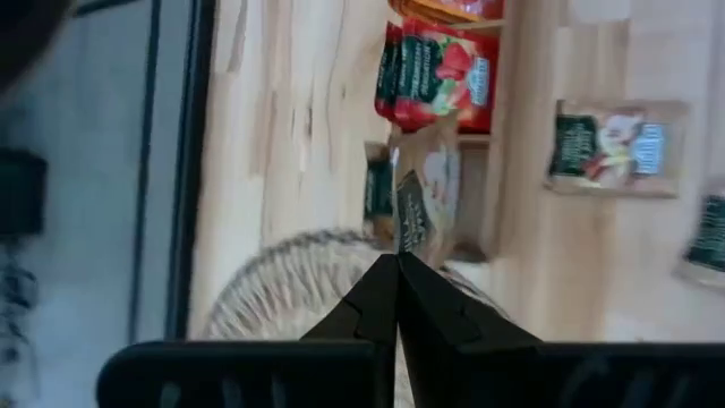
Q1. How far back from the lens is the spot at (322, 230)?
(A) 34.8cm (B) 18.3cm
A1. (A)

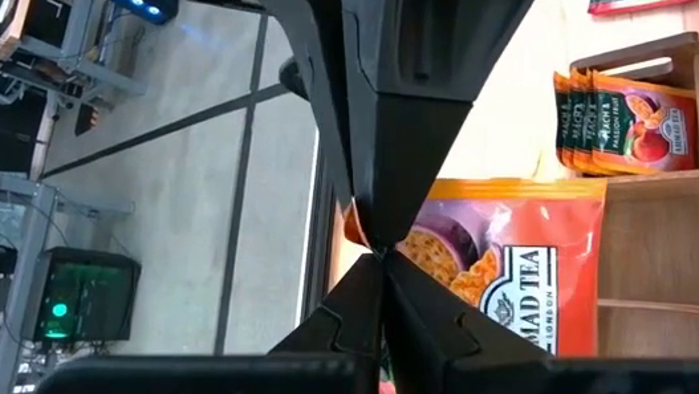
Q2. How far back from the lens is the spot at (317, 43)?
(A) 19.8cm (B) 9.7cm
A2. (B)

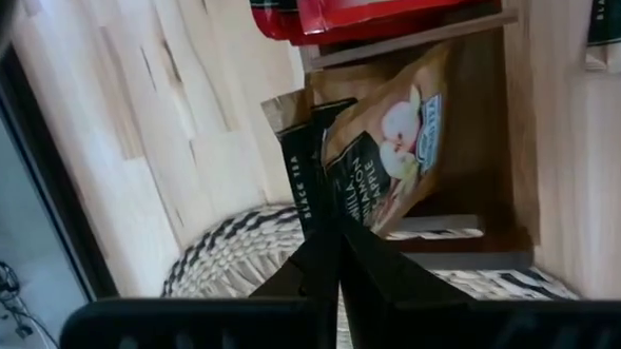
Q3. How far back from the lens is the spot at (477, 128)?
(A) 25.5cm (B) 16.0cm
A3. (B)

